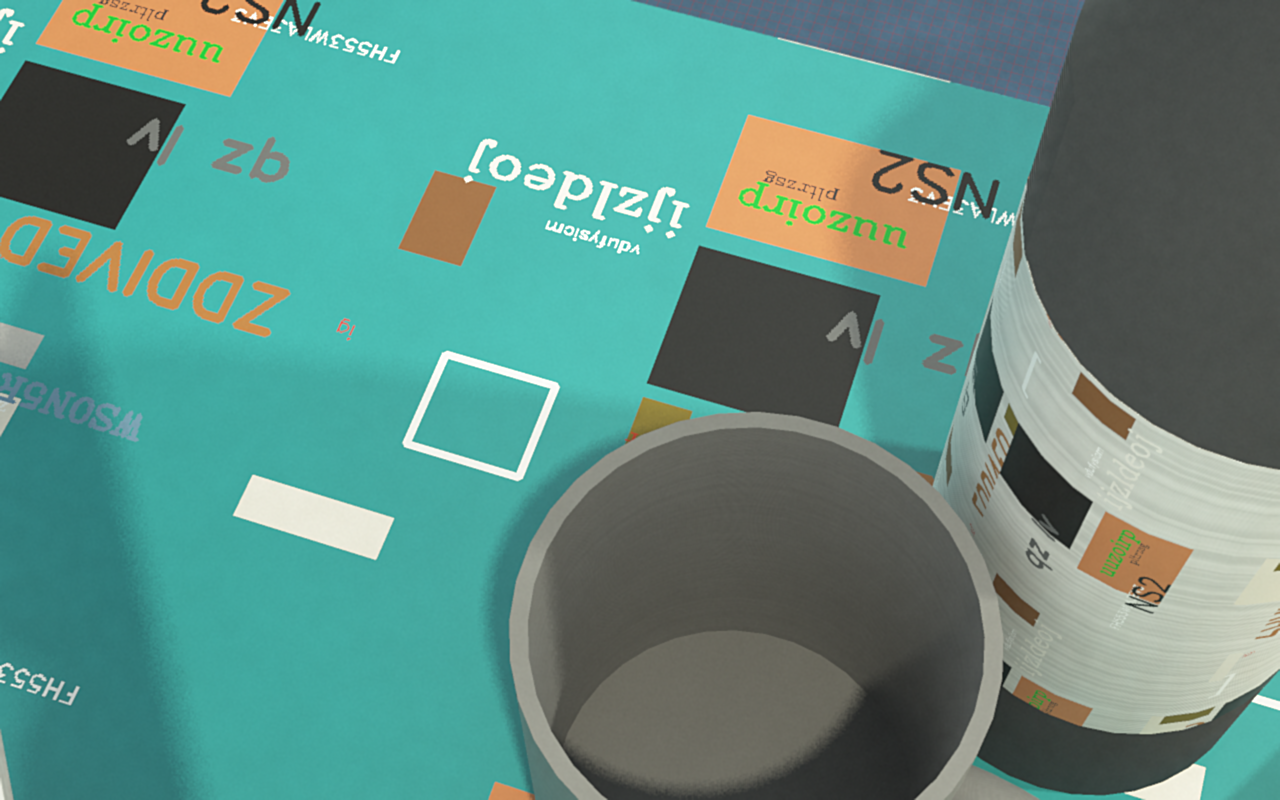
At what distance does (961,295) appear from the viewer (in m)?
0.443

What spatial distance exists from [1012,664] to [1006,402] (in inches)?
2.85

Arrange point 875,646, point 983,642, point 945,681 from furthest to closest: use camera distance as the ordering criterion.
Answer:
point 875,646 > point 945,681 > point 983,642

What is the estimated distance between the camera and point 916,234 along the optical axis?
451mm

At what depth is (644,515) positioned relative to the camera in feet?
1.100

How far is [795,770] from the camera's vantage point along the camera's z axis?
1.254 feet

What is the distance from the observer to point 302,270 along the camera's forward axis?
44.7cm

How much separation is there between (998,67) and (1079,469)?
140.3cm

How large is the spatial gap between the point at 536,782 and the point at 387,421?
13.0cm

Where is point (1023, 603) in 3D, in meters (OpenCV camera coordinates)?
(0.067, 0.036, 0.322)

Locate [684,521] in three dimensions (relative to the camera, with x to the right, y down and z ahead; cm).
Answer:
(0.8, 2.3, 34.5)

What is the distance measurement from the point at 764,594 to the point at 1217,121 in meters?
0.182

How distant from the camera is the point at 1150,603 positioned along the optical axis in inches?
11.70

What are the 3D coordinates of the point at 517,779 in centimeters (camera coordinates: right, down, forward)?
(-2.6, 8.0, 38.6)

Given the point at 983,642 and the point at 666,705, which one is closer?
the point at 983,642

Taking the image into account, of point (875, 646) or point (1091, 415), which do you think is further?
point (875, 646)

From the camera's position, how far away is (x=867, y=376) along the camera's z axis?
0.432m

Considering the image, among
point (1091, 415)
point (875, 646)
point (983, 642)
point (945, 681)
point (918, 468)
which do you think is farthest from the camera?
point (918, 468)

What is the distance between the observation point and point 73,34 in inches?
19.00

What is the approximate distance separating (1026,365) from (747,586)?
0.113 metres

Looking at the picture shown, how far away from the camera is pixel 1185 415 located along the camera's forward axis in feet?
0.820

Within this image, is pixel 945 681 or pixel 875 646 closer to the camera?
pixel 945 681

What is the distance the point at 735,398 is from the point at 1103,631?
136 mm
